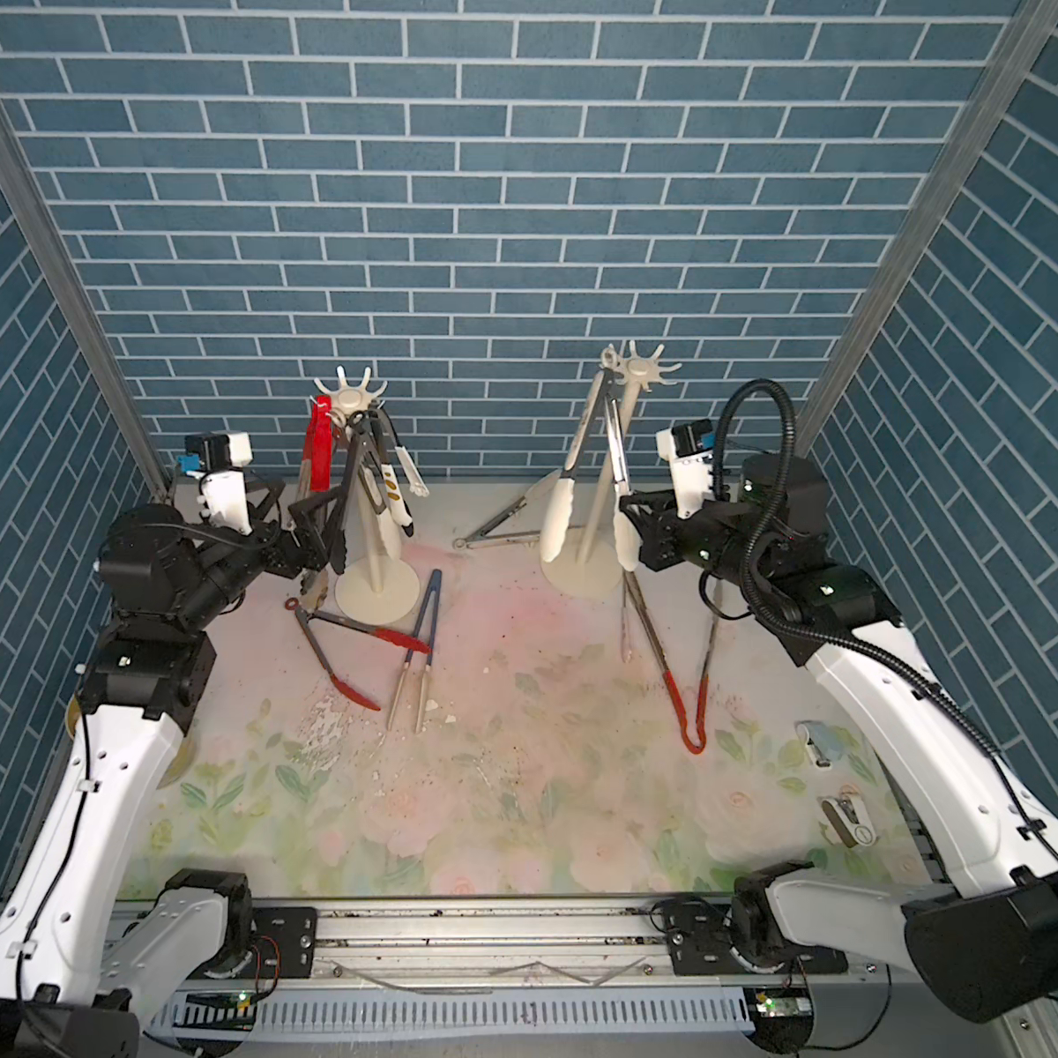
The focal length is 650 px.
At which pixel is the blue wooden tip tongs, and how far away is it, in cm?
(435, 576), 108.1 cm
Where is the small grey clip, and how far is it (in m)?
(841, 822), 0.822 m
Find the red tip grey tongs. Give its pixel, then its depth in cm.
(402, 640), 99.9 cm
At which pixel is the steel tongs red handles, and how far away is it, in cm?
(697, 745), 90.2 cm
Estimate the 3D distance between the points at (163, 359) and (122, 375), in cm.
8.0
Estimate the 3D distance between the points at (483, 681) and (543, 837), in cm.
23.2
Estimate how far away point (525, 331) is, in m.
1.024
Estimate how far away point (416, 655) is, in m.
0.994
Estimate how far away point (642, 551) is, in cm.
66.5
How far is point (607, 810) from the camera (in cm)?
85.9
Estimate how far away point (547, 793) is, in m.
0.865
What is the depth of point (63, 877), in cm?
41.0
